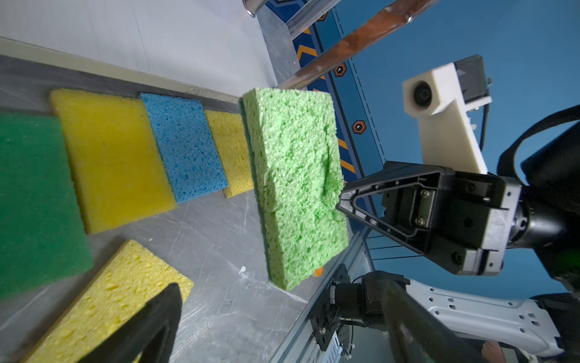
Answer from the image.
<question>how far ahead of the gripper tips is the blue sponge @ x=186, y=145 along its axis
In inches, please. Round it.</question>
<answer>~7 in</answer>
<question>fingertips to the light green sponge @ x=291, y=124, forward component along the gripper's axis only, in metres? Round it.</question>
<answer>~0.07 m</answer>
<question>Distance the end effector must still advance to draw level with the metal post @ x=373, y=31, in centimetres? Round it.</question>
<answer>~25 cm</answer>
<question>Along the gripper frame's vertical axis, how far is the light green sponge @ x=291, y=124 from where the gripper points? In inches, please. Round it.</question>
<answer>2 in up</answer>
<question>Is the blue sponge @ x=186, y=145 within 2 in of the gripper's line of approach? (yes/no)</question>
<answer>no</answer>
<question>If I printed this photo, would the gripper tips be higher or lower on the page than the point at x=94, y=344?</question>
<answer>higher</answer>
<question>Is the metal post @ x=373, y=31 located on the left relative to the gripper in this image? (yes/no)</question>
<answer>no</answer>
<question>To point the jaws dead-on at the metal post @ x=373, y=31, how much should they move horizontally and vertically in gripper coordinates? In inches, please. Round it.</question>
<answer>5 in right and 5 in up</answer>
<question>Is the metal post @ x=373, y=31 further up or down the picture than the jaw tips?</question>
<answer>up</answer>
